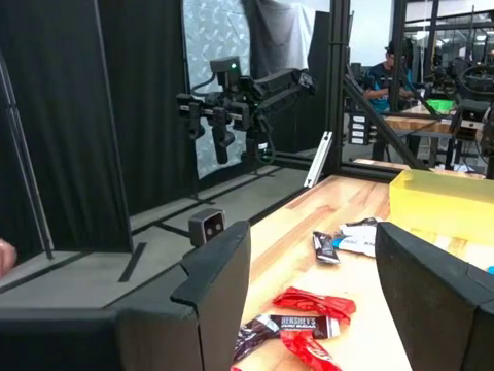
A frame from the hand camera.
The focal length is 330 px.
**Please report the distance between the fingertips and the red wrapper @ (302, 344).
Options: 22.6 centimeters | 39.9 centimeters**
22.6 centimeters

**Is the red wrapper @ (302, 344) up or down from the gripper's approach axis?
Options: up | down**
down

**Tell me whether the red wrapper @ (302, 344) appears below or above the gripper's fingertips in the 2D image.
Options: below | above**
below

